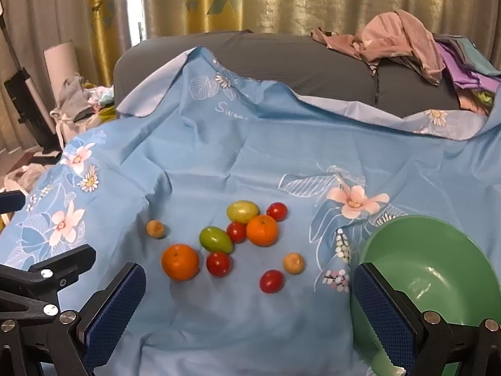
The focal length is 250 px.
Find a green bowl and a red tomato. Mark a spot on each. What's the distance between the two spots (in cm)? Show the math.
Green bowl: at (427, 260), depth ≈ 27.0 cm
Red tomato: at (218, 262), depth ≈ 28.4 cm
Difference in the image plane ≈ 28.1 cm
Depth difference = 28.4 − 27.0 = 1.4 cm
Distance = √(difference in the image plane² + depth difference²) = √(28.1² + 1.4²) = 28.1 cm
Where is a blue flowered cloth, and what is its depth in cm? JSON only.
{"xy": [214, 357], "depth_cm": 19.2}
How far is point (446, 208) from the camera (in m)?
0.374
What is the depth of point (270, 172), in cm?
40.7
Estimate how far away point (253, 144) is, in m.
0.507
